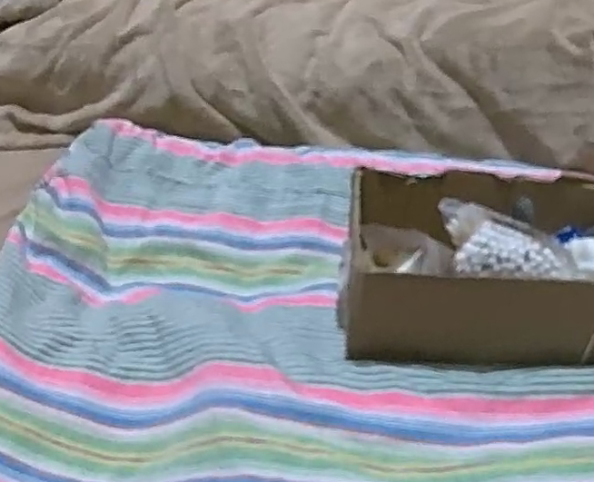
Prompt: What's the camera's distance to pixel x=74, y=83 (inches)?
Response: approximately 23.5 in

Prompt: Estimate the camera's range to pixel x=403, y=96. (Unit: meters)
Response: approximately 0.515 m

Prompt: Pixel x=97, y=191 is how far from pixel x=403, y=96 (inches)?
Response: approximately 11.3 in

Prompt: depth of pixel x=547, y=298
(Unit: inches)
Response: approximately 10.7 in

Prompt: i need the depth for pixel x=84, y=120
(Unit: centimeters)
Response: approximately 60.3 cm

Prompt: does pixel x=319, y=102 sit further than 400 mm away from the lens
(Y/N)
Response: Y

